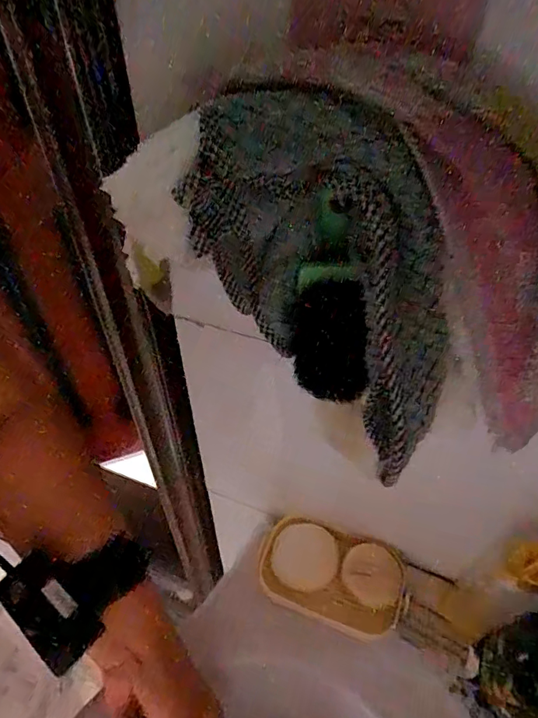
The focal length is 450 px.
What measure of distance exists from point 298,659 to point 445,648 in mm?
128

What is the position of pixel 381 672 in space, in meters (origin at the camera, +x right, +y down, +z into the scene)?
(0.096, 0.266, 0.383)

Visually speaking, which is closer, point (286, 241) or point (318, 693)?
point (286, 241)

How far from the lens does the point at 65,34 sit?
0.225 meters

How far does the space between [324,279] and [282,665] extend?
0.361 m

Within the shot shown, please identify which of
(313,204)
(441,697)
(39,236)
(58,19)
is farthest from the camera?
(441,697)

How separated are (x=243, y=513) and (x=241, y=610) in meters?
0.104

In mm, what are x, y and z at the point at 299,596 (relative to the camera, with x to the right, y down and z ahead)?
(28, 219, 415)

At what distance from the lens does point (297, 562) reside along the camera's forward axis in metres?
0.432

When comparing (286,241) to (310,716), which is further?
(310,716)

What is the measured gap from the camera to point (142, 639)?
0.319m

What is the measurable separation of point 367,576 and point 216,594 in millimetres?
142

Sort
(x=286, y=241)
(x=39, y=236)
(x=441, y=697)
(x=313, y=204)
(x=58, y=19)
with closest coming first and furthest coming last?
1. (x=313, y=204)
2. (x=286, y=241)
3. (x=58, y=19)
4. (x=39, y=236)
5. (x=441, y=697)

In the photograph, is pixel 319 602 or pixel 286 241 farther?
pixel 319 602

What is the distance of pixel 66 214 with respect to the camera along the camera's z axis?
301 millimetres

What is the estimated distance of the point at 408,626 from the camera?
1.310ft

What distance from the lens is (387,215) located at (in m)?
0.149

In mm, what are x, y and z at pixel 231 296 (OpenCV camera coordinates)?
(-21, -35, 252)

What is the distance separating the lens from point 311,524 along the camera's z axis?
44.9cm

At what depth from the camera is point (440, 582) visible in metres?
0.425

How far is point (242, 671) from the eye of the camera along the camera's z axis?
39.8cm

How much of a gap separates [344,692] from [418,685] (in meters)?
0.062

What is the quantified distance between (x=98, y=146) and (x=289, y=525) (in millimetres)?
366
